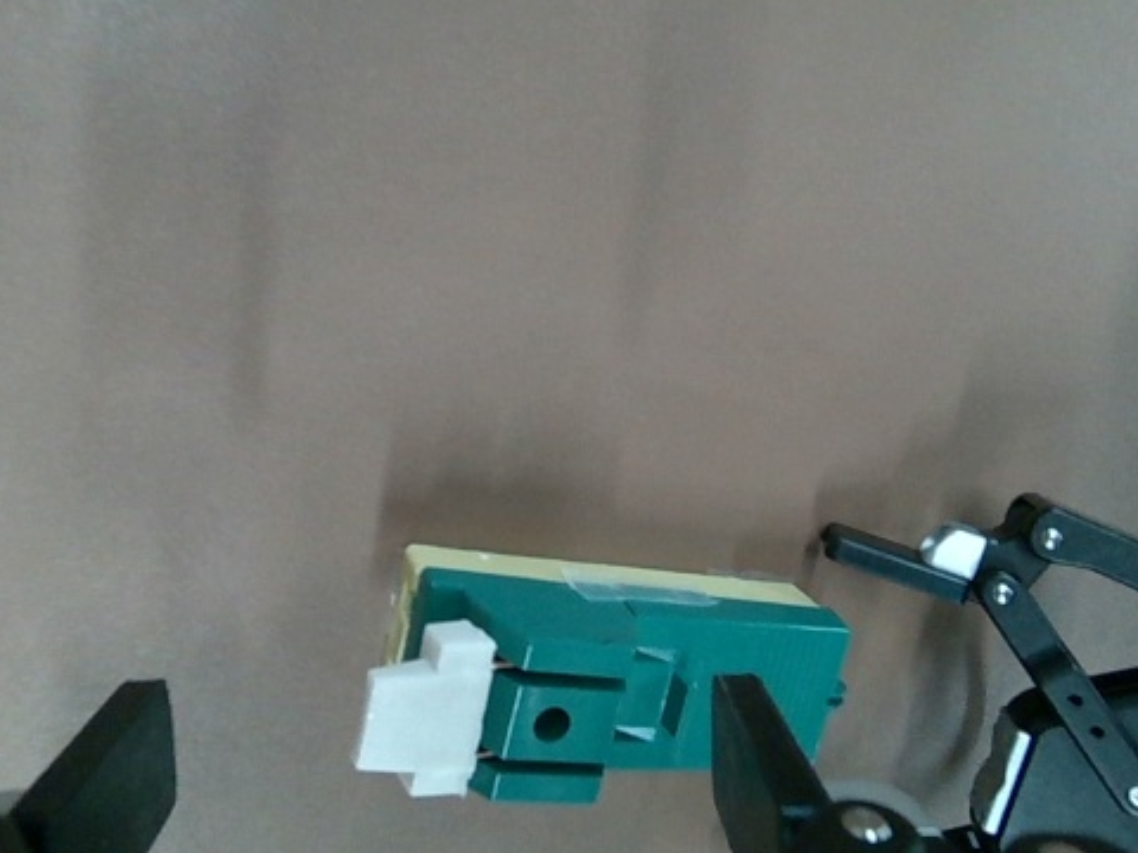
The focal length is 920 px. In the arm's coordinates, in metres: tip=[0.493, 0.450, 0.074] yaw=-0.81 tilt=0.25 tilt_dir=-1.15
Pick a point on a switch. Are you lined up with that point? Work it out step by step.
Switch: at (617, 697)
Going straight down, the gripper lands at: (388, 534)
Offset right in the picture ~ 0.046 m
Offset up in the picture ~ -0.029 m
Picture right, in the arm's axes = (cos(yaw), sin(yaw)) = (cos(-0.81), sin(-0.81)) = (0.689, -0.724)
Picture up, in the arm's axes = (-sin(yaw), cos(yaw)) = (0.724, 0.689)
Move = offset right * picture right + offset up * picture up = 0.046 * (0.689, -0.724) + (-0.029) * (0.724, 0.689) = (0.011, -0.053) m
Target = tip + move = (0.493, 0.450) + (0.011, -0.053) = (0.504, 0.397) m
Length of the move = sqrt(0.011**2 + (-0.053)**2) = 0.054 m
Lined up (within 0.02 m)? 0.054 >= 0.02, so no
